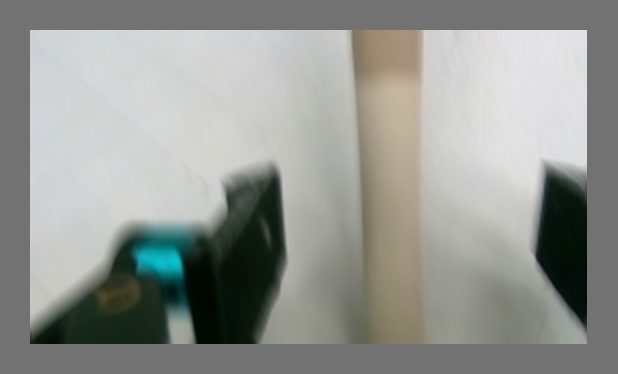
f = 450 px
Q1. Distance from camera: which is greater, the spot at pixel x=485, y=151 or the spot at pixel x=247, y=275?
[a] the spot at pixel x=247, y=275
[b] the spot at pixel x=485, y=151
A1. b

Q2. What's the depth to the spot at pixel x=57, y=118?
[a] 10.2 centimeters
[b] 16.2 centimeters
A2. b

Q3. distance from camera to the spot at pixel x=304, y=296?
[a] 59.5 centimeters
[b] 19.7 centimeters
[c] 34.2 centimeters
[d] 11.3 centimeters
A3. d

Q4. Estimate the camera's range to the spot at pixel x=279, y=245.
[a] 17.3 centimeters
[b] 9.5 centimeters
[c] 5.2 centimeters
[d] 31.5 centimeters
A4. b

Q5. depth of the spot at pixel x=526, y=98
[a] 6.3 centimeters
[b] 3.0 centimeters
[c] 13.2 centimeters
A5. c

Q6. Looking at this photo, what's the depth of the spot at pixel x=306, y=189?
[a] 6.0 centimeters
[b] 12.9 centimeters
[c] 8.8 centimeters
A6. b

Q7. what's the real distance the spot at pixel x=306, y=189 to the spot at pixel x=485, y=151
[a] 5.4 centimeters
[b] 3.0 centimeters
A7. a

